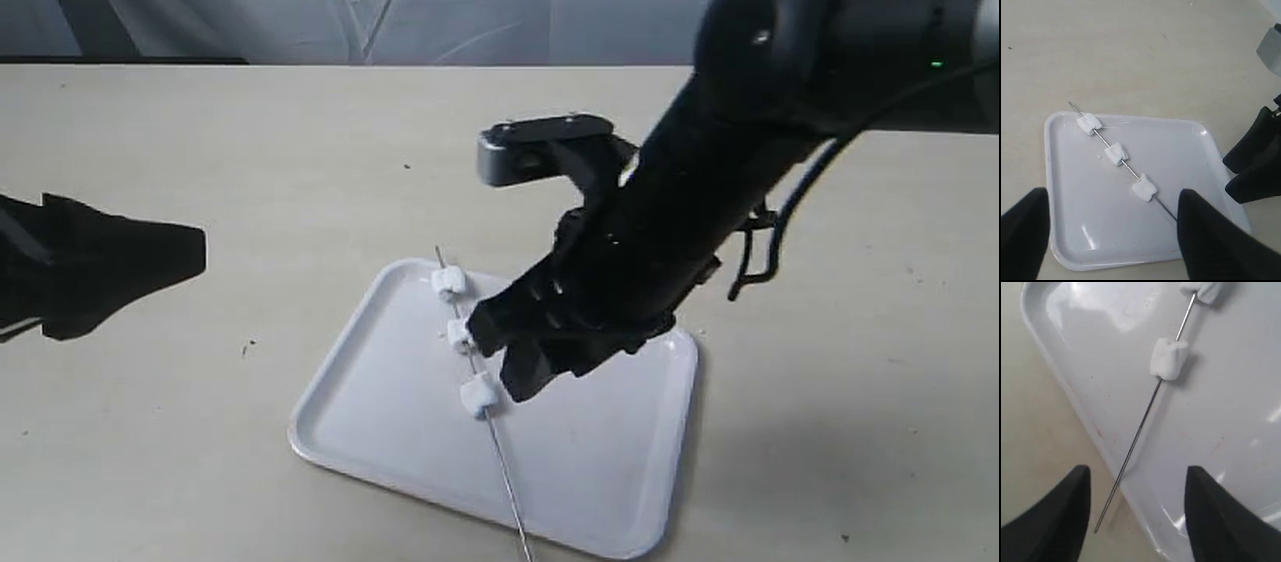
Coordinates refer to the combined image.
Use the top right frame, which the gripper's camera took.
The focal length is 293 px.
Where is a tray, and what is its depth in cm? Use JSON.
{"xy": [1101, 240], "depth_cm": 31.9}
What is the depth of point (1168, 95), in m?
0.499
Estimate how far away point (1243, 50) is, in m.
0.680
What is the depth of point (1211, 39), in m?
0.660
